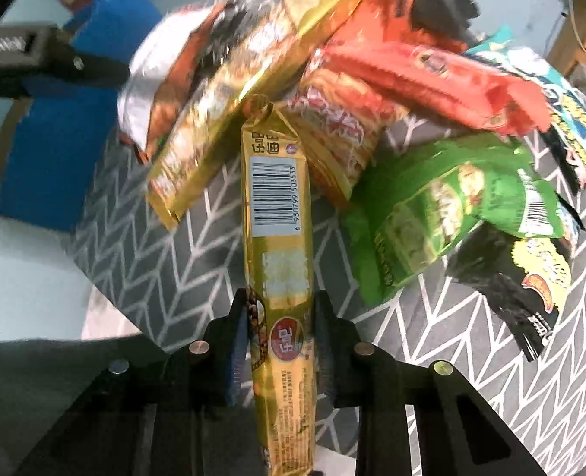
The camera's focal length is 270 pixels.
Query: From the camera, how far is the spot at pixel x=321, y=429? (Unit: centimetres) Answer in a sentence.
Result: The camera sees the spot at pixel x=321, y=429 at a depth of 14.0 centimetres.
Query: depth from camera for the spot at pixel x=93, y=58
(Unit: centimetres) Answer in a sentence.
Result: In camera coordinates, the spot at pixel x=93, y=58 has a depth of 8.3 centimetres.
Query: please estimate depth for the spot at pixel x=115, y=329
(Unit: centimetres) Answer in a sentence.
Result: From the viewpoint of this photo, the spot at pixel x=115, y=329 is 67.6 centimetres away.
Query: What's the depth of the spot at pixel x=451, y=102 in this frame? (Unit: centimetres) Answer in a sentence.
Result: The camera is separated from the spot at pixel x=451, y=102 by 11.0 centimetres.
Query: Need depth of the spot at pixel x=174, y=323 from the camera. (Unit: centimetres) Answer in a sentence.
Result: The camera sees the spot at pixel x=174, y=323 at a depth of 17.7 centimetres.
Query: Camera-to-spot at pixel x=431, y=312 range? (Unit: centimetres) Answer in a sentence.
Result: Along the camera's viewing axis, the spot at pixel x=431, y=312 is 14.0 centimetres out.
